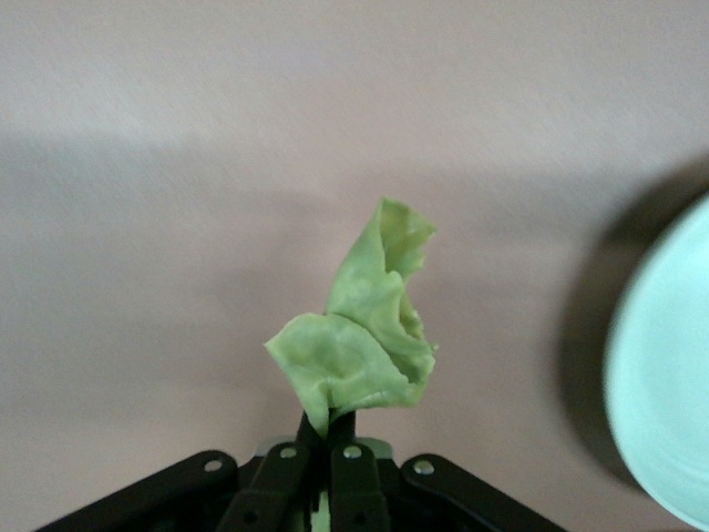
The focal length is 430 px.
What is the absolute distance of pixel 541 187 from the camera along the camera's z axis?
0.644 feet

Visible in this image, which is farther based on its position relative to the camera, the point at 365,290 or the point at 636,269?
the point at 636,269

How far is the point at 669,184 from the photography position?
7.69 inches

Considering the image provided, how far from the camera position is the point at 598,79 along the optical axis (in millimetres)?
185

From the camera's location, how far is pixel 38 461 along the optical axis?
231mm

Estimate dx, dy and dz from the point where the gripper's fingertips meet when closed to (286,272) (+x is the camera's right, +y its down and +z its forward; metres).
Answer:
(-0.024, -0.062, 0.042)

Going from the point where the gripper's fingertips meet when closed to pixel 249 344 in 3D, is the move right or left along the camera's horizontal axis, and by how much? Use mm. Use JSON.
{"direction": "left", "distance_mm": 44}

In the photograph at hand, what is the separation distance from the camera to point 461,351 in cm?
21.6

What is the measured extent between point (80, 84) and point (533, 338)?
24.0cm

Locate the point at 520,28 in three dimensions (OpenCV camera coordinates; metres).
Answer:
(0.069, -0.103, 0.181)

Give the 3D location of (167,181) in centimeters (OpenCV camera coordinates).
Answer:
(-8.7, -4.1, 19.6)

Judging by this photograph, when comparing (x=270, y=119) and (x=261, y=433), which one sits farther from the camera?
(x=261, y=433)

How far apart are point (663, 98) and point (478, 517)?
193 mm

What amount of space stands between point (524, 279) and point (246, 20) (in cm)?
17.1

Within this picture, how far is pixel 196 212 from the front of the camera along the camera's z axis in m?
0.199

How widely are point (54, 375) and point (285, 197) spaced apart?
152mm

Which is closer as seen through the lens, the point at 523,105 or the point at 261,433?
the point at 523,105

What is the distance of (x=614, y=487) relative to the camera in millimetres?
235

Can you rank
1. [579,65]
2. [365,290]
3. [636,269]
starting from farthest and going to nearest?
1. [636,269]
2. [579,65]
3. [365,290]

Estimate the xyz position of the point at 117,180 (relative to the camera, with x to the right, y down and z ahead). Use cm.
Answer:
(-11.0, -4.2, 19.6)

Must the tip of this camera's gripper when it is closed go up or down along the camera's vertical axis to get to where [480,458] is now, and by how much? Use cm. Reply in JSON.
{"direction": "down", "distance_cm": 3.9}

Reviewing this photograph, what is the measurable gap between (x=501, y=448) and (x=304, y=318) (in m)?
0.160

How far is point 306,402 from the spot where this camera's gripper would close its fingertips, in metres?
0.040

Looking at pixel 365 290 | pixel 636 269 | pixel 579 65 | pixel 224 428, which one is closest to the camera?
pixel 365 290

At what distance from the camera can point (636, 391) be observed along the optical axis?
208mm

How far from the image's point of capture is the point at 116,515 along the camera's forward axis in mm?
95

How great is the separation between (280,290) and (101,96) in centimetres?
11.7
